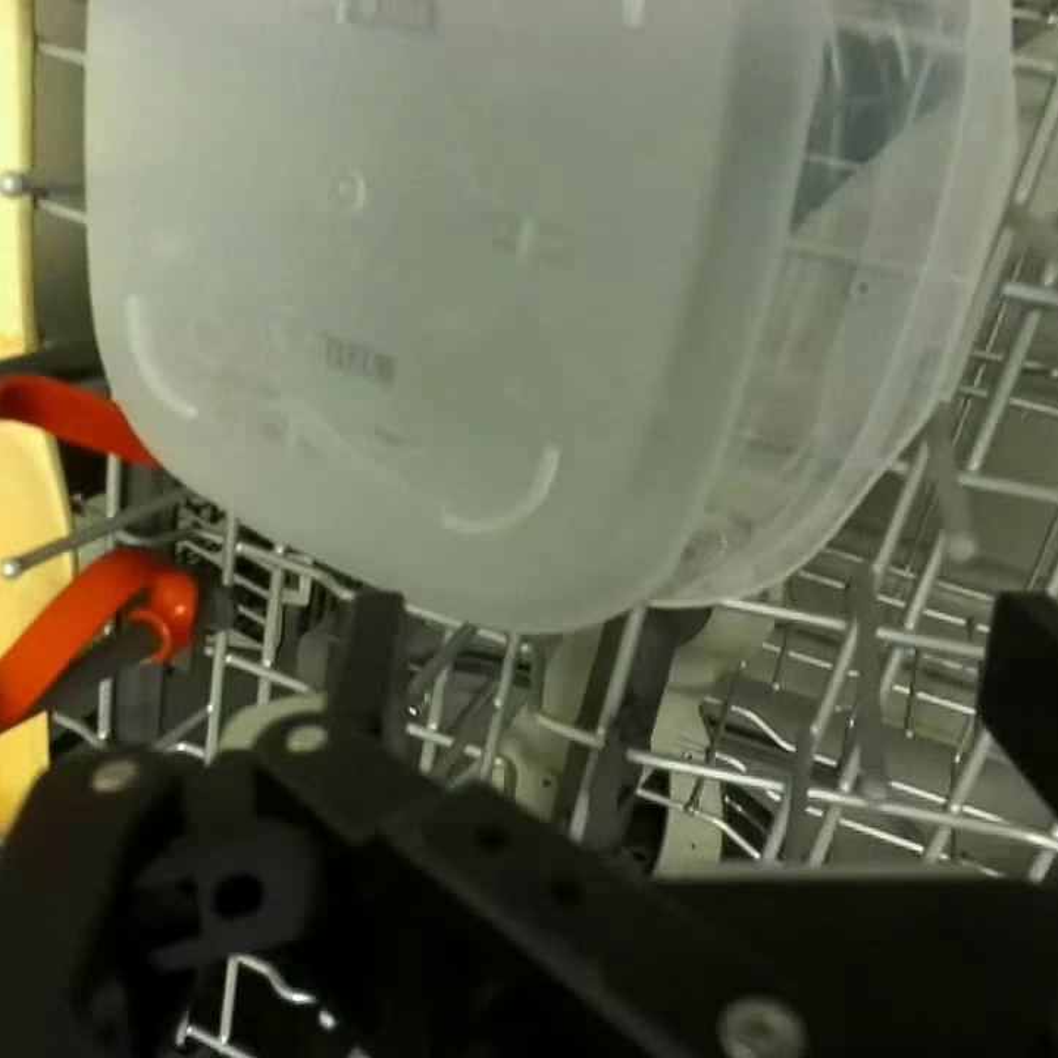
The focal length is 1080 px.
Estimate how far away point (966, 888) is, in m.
0.097
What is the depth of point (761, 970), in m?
0.075
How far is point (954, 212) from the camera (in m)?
0.192
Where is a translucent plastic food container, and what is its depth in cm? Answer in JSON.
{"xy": [404, 293], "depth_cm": 17.5}
